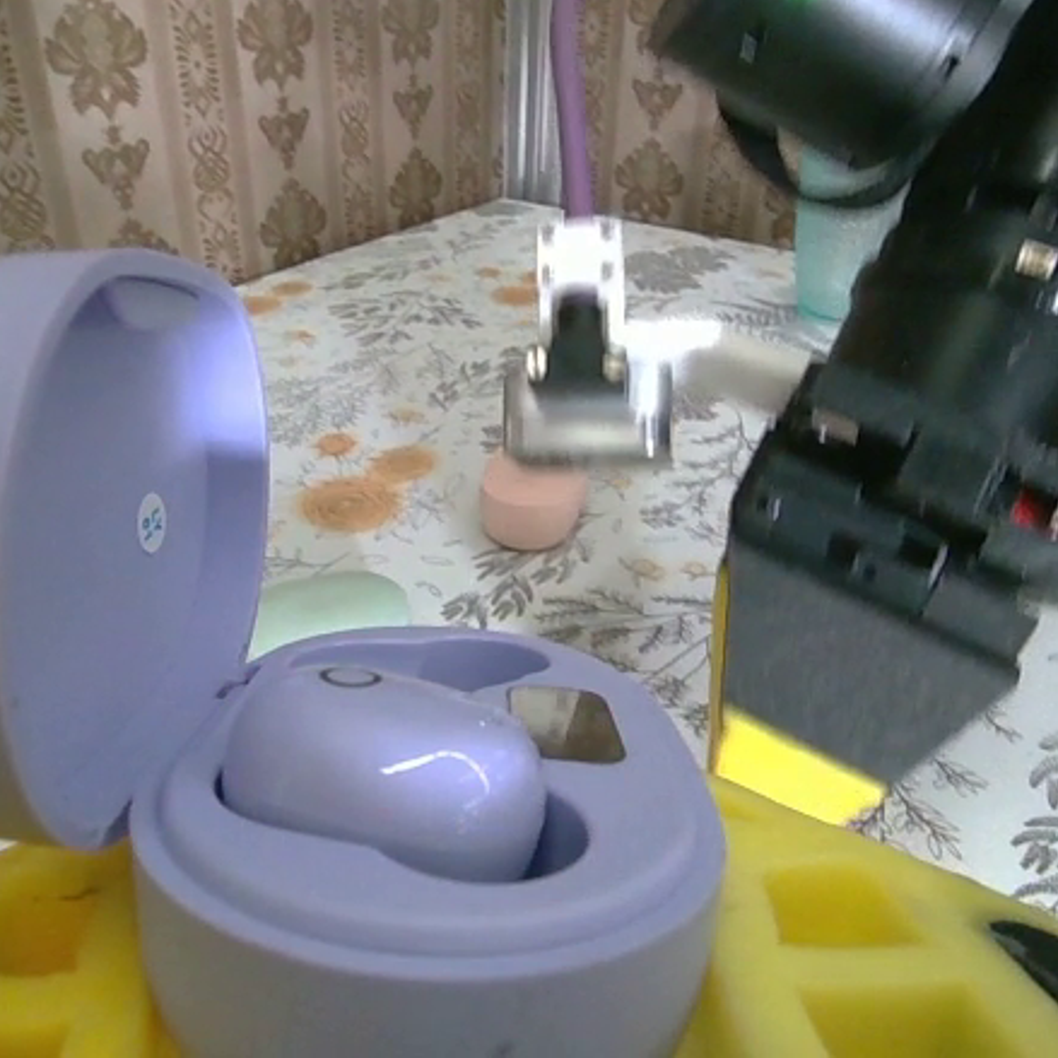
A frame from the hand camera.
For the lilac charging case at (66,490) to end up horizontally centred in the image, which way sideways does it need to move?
right
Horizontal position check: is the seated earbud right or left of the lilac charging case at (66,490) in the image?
right
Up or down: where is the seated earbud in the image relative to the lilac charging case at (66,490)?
down
